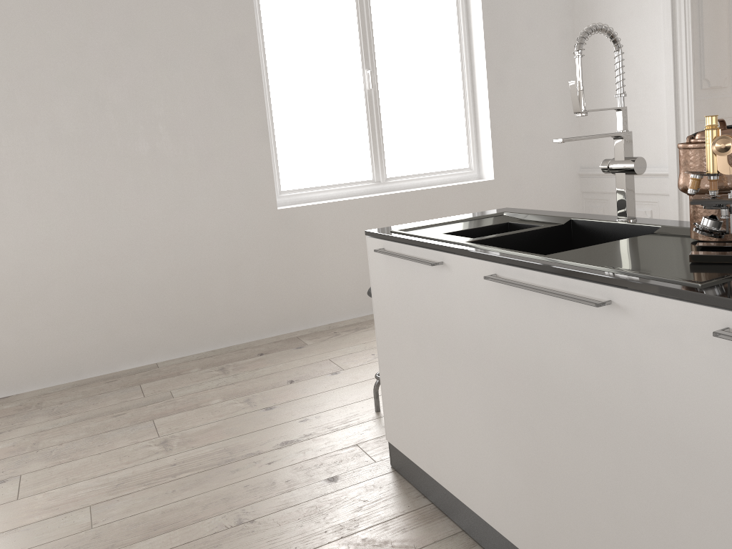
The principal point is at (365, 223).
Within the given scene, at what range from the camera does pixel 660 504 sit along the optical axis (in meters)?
1.21

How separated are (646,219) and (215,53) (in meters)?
2.86

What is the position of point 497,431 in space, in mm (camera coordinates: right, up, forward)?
(347, -548, 1670)

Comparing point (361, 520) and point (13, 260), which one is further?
point (13, 260)

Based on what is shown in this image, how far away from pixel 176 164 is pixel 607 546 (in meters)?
3.17

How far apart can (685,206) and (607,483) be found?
3573 mm

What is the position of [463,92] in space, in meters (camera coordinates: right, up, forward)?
(0.76, 1.02, 4.90)

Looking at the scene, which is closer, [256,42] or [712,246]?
[712,246]

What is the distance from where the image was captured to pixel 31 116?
3.48m

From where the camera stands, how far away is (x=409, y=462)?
2.19 meters

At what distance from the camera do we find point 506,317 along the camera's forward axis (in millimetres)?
1562

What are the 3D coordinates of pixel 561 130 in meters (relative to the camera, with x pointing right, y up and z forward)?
(1.58, 0.76, 5.12)

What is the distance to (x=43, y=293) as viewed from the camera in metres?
3.57

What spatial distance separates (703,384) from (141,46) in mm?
3488

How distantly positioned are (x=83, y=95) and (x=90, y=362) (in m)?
1.55

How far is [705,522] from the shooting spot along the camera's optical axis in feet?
3.68

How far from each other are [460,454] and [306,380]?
61.3 inches

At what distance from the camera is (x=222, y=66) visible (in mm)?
3912

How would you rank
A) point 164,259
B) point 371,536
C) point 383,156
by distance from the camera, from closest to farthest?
point 371,536
point 164,259
point 383,156

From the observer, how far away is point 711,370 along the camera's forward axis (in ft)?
3.49

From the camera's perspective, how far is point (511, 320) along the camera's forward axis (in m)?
1.55

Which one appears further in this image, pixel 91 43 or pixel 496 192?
pixel 496 192

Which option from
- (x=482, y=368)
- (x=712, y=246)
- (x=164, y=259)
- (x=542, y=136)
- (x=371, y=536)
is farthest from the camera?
(x=542, y=136)
